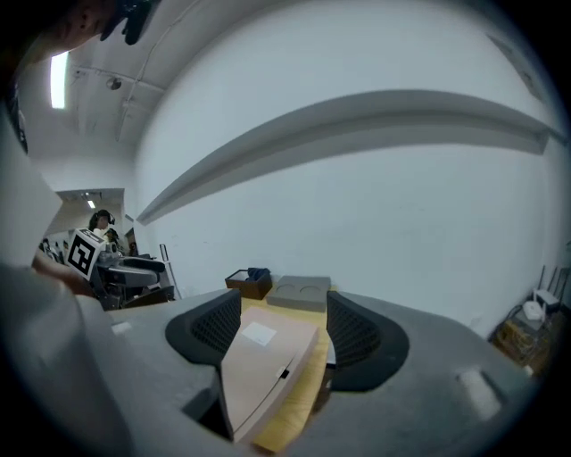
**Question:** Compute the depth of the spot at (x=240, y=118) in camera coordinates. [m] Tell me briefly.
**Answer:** Relative to the camera, the spot at (x=240, y=118) sits at a depth of 0.494 meters.

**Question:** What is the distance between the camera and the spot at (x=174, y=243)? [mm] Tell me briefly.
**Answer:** Along the camera's viewing axis, the spot at (x=174, y=243) is 1279 millimeters out.

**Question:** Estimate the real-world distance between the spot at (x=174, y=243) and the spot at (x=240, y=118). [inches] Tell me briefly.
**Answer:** The real-world distance between the spot at (x=174, y=243) and the spot at (x=240, y=118) is approximately 58.1 inches.

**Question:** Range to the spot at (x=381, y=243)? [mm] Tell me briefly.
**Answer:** The spot at (x=381, y=243) is at a depth of 476 millimeters.

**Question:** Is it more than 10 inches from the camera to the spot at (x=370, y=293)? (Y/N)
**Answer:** Y

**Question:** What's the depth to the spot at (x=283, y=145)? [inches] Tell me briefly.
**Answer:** Relative to the camera, the spot at (x=283, y=145) sits at a depth of 23.5 inches.

